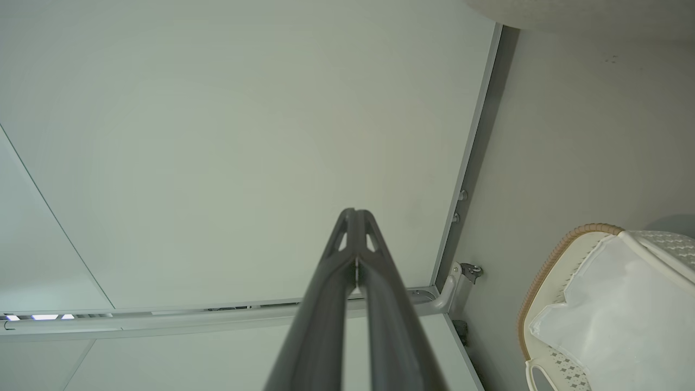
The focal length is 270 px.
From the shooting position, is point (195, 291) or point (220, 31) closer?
point (220, 31)

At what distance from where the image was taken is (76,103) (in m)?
0.586

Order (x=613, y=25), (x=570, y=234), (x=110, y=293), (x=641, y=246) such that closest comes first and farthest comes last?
(x=613, y=25), (x=641, y=246), (x=570, y=234), (x=110, y=293)

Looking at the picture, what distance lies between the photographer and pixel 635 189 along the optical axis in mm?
400

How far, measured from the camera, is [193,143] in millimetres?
665

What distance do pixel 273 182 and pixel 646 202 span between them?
75.5cm

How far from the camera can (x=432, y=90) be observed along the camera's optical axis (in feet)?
2.166

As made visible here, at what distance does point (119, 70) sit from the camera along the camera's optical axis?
566mm

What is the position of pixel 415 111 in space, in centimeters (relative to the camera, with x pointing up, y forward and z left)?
(21.4, 68.3, -17.7)

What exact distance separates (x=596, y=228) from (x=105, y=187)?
1027mm

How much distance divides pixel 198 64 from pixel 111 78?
0.198 metres

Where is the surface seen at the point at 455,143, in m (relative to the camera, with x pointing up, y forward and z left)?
(0.141, 0.738, -0.301)

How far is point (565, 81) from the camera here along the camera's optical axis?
1.687 ft

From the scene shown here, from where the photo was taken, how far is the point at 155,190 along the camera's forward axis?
0.714 m

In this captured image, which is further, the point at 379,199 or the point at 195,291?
the point at 195,291

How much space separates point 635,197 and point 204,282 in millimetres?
1107

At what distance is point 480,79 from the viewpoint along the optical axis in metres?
0.654

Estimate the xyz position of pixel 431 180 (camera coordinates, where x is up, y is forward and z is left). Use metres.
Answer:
(0.043, 0.791, -0.251)

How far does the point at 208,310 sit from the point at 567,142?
1.166 meters

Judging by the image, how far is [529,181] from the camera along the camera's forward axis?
24.44 inches

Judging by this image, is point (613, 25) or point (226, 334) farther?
point (226, 334)

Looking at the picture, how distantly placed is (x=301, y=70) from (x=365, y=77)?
151mm

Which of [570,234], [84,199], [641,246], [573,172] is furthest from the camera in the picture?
[84,199]
